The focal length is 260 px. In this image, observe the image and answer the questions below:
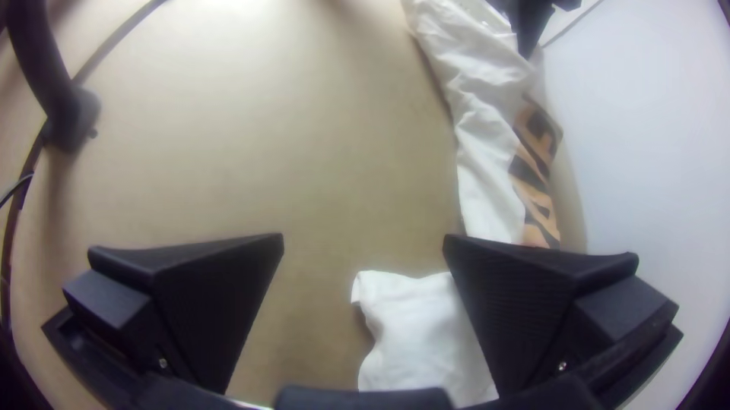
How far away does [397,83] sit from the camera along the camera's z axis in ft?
0.798

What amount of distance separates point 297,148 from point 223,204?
0.061 metres

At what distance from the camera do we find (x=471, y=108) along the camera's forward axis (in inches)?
9.17

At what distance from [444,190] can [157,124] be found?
219 millimetres

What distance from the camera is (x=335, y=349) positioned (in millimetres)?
123

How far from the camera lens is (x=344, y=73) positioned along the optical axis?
0.214 meters

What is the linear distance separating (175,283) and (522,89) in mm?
317

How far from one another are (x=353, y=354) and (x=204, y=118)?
17.0cm

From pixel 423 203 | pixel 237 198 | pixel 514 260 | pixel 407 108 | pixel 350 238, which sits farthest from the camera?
pixel 407 108

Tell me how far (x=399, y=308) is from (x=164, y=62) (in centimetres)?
21.7

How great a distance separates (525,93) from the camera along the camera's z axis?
0.250m

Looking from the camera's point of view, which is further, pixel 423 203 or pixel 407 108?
pixel 407 108

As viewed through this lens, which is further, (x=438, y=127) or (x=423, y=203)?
(x=438, y=127)

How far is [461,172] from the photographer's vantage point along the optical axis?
223mm

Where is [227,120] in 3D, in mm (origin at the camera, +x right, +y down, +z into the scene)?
(-88, -34, 148)

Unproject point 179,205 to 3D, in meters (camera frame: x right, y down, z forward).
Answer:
(-0.101, 0.017, 0.116)

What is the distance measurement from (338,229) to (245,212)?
0.057 metres

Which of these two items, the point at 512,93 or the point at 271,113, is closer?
the point at 271,113

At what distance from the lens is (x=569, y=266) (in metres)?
0.042

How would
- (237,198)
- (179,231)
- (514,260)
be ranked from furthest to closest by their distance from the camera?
(237,198), (179,231), (514,260)

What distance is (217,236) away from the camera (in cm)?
12.1

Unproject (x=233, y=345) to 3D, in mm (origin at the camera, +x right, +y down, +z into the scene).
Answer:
(-42, 55, 63)

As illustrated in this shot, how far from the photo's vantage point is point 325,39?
0.222 m
